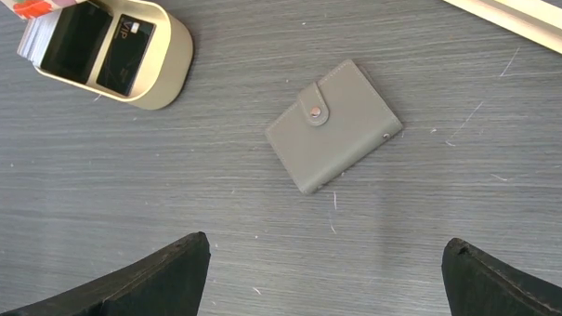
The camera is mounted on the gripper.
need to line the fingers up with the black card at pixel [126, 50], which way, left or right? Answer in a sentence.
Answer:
The side of the gripper that the black card at pixel [126, 50] is on is the left.
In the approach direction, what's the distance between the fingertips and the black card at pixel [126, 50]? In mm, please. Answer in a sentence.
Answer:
For the fingertips to be even with the black card at pixel [126, 50], the arm must advance 325 millimeters.
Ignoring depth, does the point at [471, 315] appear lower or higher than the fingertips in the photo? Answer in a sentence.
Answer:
The point at [471, 315] is lower in the photo.
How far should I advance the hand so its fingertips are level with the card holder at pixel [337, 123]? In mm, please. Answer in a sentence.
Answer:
The forward offset of the card holder at pixel [337, 123] from the gripper's fingertips along the tool axis is 189 millimeters.
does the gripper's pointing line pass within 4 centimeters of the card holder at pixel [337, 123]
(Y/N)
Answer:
N
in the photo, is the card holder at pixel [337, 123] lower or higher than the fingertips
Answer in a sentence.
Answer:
In the photo, the card holder at pixel [337, 123] appears higher than the fingertips.
